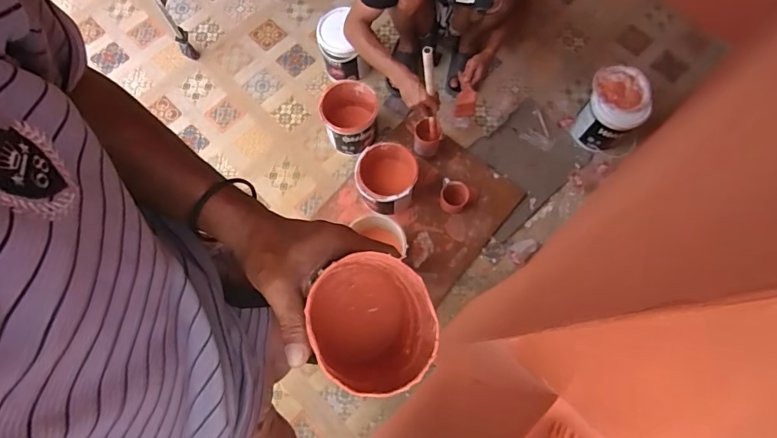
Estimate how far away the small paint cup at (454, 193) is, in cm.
142.7
